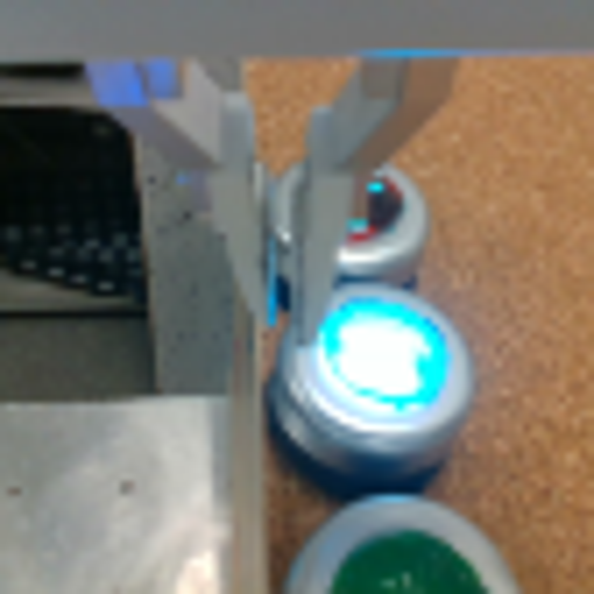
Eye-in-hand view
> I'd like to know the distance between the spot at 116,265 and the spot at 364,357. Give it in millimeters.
Close to 1392 mm.
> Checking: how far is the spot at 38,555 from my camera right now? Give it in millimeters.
Depth: 677 mm.
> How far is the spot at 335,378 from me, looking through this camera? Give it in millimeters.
Its depth is about 239 mm.
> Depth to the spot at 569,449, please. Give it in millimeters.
About 275 mm.
